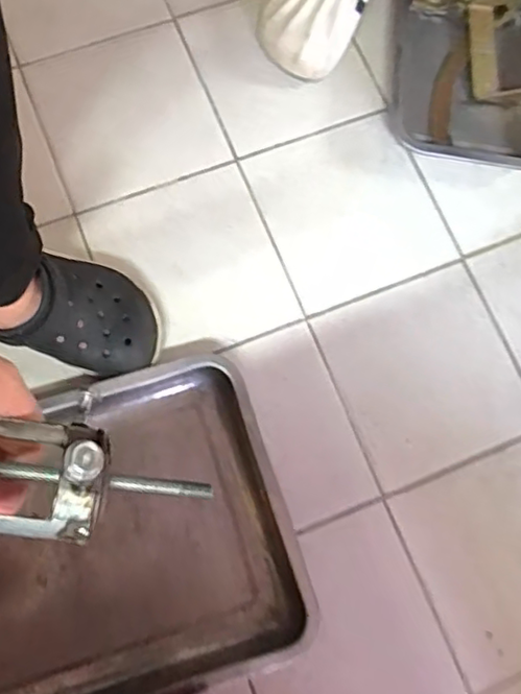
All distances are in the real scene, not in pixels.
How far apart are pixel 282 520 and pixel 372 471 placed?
109 millimetres

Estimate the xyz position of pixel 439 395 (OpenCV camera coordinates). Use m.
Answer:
(0.179, 0.045, 0.755)

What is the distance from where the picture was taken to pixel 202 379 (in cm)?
69.8

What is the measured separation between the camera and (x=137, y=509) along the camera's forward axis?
690 millimetres

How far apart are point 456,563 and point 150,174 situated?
1.680 ft

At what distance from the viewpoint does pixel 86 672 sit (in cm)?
64.7

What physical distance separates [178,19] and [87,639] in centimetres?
68.7

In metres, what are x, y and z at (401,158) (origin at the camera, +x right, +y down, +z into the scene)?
(0.158, -0.223, 0.798)

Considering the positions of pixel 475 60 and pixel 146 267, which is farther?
pixel 475 60

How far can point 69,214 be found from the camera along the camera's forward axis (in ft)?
2.33

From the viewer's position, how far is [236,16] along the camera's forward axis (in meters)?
0.77

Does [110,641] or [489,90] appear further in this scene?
[489,90]

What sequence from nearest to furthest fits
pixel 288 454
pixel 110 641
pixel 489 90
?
pixel 110 641 → pixel 288 454 → pixel 489 90

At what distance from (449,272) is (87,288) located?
0.40 metres

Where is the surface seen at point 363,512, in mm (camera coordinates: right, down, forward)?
(97, 164, 731)

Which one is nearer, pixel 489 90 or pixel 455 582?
pixel 455 582

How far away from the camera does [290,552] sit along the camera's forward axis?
696 mm

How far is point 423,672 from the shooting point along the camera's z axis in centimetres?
70.7

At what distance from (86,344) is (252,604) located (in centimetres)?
29.8

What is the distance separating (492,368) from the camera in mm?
773

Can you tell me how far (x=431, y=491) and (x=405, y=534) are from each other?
5.2 cm

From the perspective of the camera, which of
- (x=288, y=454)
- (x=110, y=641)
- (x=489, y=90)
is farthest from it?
(x=489, y=90)

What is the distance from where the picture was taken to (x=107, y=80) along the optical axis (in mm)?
742
